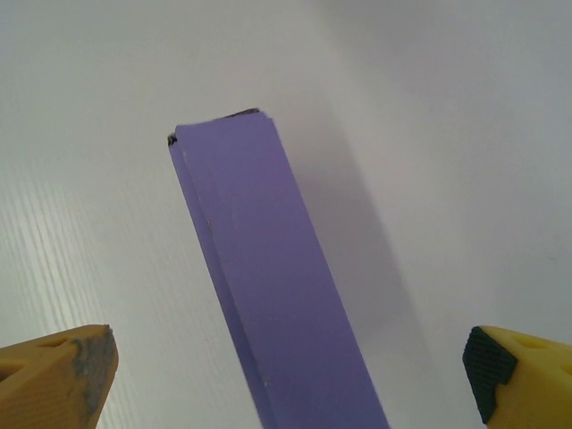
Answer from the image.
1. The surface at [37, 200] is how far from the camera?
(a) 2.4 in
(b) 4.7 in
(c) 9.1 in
(c)
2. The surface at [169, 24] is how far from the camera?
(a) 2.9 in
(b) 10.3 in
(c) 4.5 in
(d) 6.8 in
(b)
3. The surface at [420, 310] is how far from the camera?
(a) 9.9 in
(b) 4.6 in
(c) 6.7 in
(a)
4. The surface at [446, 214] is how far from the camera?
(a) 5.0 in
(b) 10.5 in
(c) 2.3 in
(b)
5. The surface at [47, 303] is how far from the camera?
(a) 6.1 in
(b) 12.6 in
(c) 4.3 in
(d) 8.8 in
(d)
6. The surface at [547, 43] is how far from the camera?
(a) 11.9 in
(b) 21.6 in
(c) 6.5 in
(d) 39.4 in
(a)
